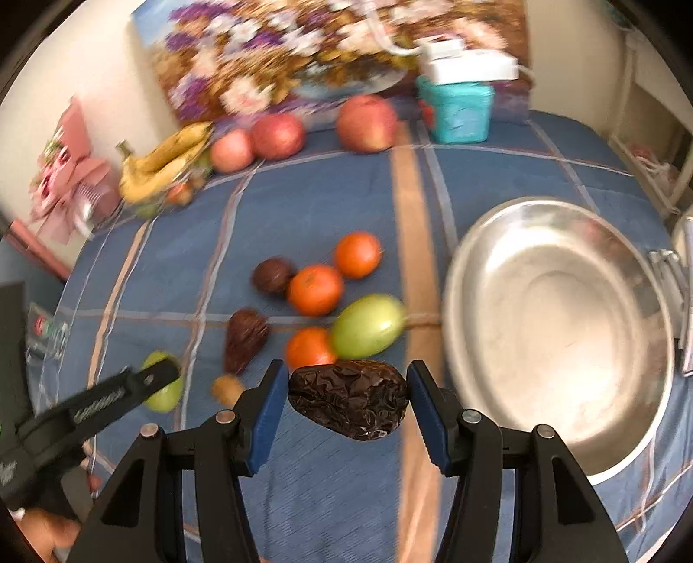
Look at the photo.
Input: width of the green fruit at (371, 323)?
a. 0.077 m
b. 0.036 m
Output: b
